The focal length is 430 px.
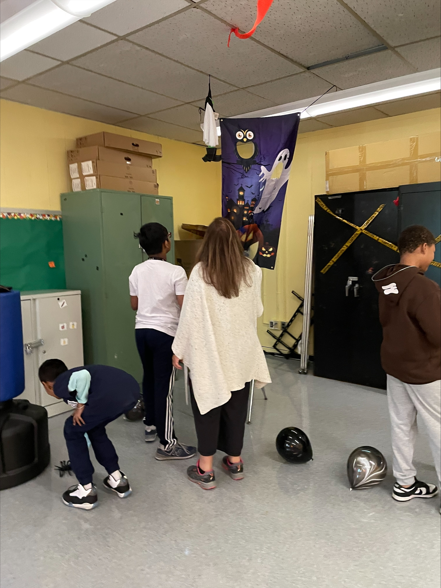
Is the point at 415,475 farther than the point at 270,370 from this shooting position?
No

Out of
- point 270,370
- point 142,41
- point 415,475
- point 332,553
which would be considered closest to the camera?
point 332,553

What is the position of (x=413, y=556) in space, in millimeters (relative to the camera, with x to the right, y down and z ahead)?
(865, 1175, 1932)

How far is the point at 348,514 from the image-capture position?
7.40 feet

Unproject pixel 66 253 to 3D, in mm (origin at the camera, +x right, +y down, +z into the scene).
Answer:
(-1508, -397, 4211)

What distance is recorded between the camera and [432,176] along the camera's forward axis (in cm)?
382

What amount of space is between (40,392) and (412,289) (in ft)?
9.84

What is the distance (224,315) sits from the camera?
236 centimetres

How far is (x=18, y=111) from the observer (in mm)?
3854

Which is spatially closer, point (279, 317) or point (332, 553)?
point (332, 553)

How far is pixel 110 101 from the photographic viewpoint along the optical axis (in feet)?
12.8

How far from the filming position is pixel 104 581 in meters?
1.83

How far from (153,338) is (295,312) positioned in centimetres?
290

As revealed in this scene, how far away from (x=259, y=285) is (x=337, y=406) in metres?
1.82

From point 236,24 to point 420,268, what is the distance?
1814 mm

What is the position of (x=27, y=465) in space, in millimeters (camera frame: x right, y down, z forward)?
(-1186, 1056, 2648)

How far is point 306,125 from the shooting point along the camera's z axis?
4.80 metres

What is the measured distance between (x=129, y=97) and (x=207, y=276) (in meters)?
2.32

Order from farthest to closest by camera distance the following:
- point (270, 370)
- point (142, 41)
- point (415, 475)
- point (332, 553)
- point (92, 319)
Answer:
point (270, 370)
point (92, 319)
point (142, 41)
point (415, 475)
point (332, 553)

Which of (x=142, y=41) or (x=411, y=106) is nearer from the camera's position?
(x=142, y=41)

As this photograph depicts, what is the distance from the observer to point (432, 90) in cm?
342

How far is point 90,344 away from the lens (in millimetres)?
4098

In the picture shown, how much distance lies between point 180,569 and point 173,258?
320cm
